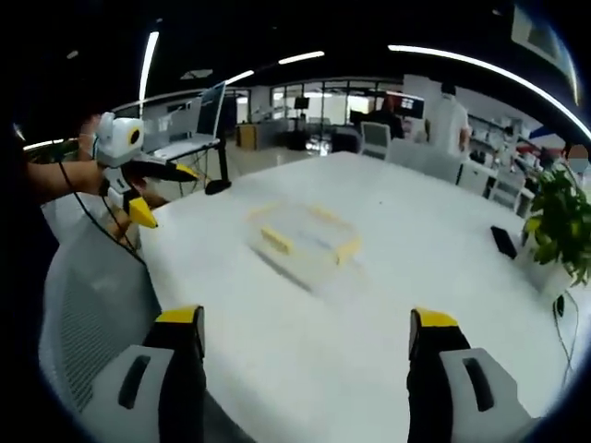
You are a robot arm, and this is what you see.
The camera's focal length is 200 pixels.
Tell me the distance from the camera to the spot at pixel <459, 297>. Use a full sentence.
The spot at pixel <459, 297> lies at roughly 24.5 cm from the camera.
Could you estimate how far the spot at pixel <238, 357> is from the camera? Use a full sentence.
Relative to the camera, the spot at pixel <238, 357> sits at a depth of 18.5 cm.
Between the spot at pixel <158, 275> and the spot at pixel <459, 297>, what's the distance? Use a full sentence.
Between the spot at pixel <158, 275> and the spot at pixel <459, 297>, the distance is 54.4 cm.
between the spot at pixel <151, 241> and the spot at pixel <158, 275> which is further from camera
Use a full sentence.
Comparing how far the spot at pixel <151, 241> and the spot at pixel <158, 275> are from the camera, the farther is the spot at pixel <151, 241>.
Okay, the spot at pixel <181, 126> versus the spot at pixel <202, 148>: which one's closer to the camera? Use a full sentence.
Between the spot at pixel <202, 148> and the spot at pixel <181, 126>, the nearer to the camera turns out to be the spot at pixel <202, 148>.
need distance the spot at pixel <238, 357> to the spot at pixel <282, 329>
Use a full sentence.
As the crow flies, the spot at pixel <238, 357> to the spot at pixel <282, 329> is 6.9 cm.
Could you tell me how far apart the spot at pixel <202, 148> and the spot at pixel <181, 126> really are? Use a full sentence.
As the crow flies, the spot at pixel <202, 148> to the spot at pixel <181, 126> is 557.9 cm.
